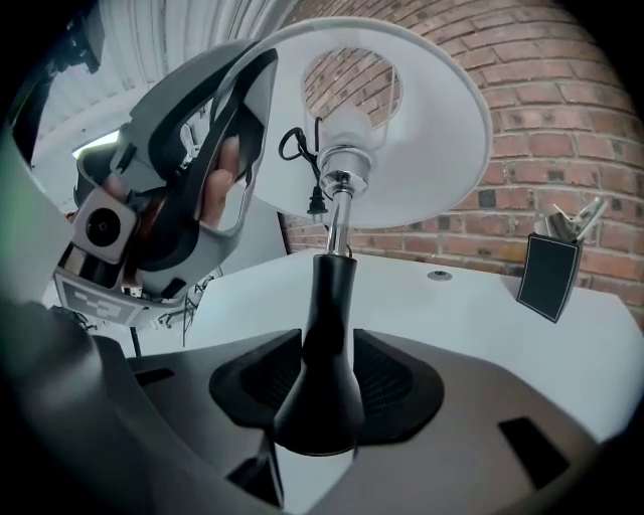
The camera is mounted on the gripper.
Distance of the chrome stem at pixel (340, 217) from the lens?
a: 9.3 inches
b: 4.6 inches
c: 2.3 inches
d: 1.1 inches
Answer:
b
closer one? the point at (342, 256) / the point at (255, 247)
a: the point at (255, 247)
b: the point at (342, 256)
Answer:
b
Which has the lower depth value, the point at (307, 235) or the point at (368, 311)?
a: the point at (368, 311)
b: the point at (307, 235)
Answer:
a
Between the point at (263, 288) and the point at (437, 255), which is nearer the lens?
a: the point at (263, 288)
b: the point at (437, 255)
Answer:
b
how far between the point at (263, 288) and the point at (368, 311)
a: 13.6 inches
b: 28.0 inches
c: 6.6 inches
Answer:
a
